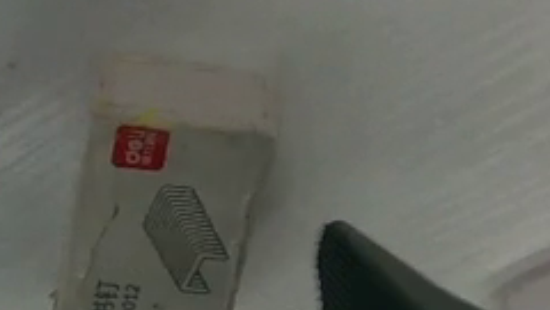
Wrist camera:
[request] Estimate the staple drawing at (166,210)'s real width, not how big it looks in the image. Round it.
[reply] Around 1 centimetre, I'd say.
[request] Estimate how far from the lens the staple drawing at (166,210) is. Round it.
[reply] Somewhere near 15 centimetres.
